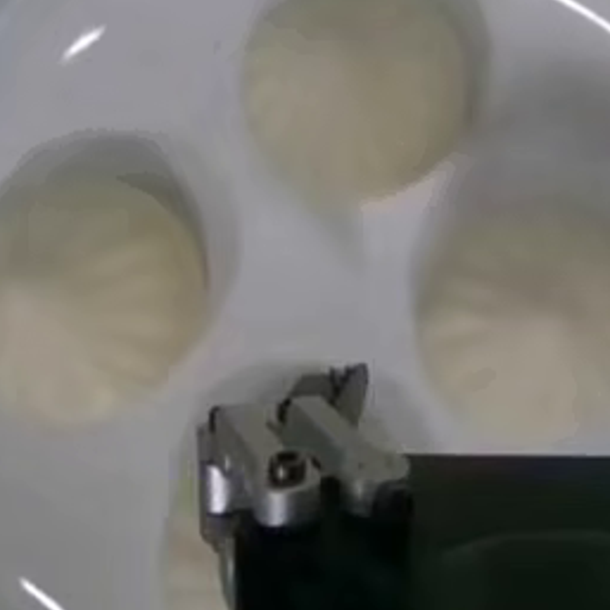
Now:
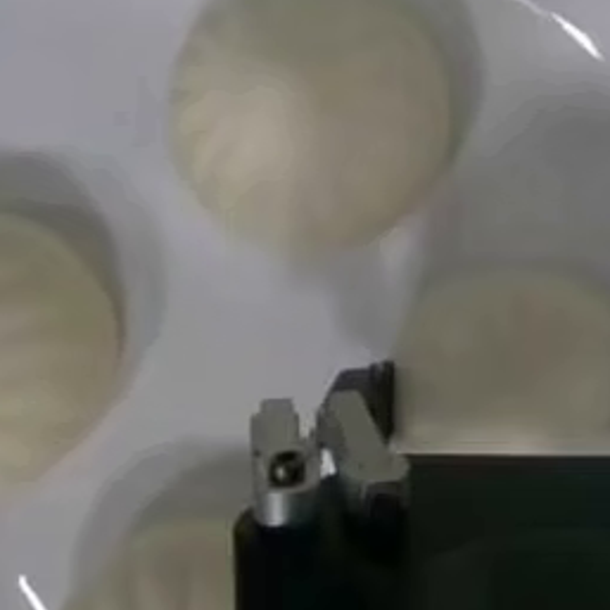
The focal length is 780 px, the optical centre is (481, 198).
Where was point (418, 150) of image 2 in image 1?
[446, 112]
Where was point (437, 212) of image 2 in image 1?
[463, 163]
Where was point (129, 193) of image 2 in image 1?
[210, 160]
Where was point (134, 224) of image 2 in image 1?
[215, 185]
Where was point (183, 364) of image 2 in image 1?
[261, 297]
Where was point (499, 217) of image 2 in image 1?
[514, 165]
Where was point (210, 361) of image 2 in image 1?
[282, 295]
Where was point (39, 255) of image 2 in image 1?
[146, 206]
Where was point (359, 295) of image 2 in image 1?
[402, 234]
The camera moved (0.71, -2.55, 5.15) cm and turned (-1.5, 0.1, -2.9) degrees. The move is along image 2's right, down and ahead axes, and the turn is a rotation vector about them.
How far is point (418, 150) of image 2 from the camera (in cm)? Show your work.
Match in image 1: (446, 112)
Lens distortion: small
Without the rotation = (446, 112) rotated by (1.5, -0.1, 2.9) degrees = (449, 90)
Shift in y = 90 - 150 = -60 px
Pixels from centre = 90 - 198 = -108 px
Depth = (focal length × move down - pixels from centre × move ahead) / shift = (780 × (-2.55) - (-108) × 5.15) / (-60) = (-1989 - (-556.2)) / (-60) = -1432.8 / (-60) = 23.9 cm
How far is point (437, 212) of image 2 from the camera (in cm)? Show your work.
Match in image 1: (463, 163)
Lens distortion: small
Without the rotation = (463, 163) rotated by (1.5, -0.1, 2.9) degrees = (464, 142)
Shift in y = 142 - 212 = -70 px
Pixels from centre = 142 - 198 = -56 px
Depth = (focal length × move down - pixels from centre × move ahead) / shift = (780 × (-2.55) - (-56) × 5.15) / (-70) = (-1989 - (-288.4)) / (-70) = -1700.6 / (-70) = 24.3 cm
